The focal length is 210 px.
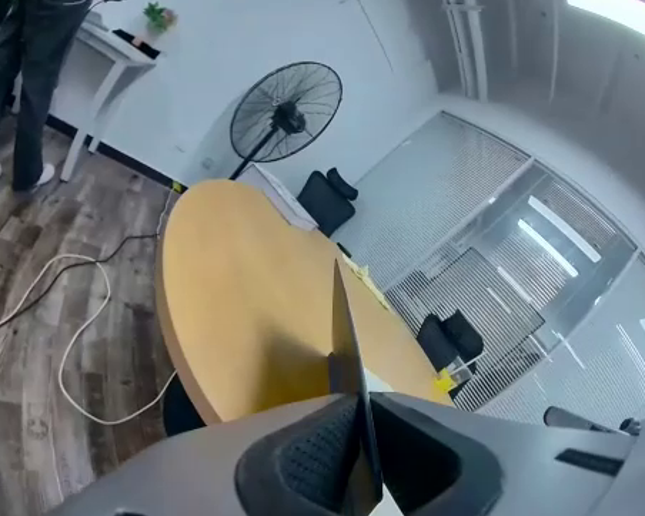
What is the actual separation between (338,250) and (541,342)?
1.387 metres

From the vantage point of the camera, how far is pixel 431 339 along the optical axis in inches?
39.29

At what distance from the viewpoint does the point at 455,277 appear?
1.322 m

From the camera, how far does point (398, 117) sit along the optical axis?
192.4cm

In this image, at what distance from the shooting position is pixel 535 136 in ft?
3.940

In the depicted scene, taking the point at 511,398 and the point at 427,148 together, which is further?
the point at 427,148

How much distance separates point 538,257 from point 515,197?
0.505 meters

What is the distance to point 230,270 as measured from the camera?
10.78 inches

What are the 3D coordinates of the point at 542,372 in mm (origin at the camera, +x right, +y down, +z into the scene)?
(1311, 669, 763)

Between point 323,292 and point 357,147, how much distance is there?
1935 millimetres

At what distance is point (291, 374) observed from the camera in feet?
0.691

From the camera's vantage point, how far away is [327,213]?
1834mm

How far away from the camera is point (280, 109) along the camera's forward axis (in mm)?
1248

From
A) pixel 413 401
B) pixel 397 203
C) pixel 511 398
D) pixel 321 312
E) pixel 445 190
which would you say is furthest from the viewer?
pixel 397 203

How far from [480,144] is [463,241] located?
0.975 m

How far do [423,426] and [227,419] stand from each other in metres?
0.140

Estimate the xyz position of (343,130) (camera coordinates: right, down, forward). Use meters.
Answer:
(0.158, -1.178, 1.853)

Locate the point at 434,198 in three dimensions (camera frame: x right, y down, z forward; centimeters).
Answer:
(89.2, -50.6, 158.4)

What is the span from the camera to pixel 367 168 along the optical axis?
84.20 inches

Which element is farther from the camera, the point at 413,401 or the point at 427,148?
the point at 427,148

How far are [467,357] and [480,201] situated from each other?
1153mm

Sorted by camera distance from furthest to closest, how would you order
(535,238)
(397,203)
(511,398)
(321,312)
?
(397,203) > (535,238) > (511,398) > (321,312)

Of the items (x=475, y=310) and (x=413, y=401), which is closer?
(x=413, y=401)
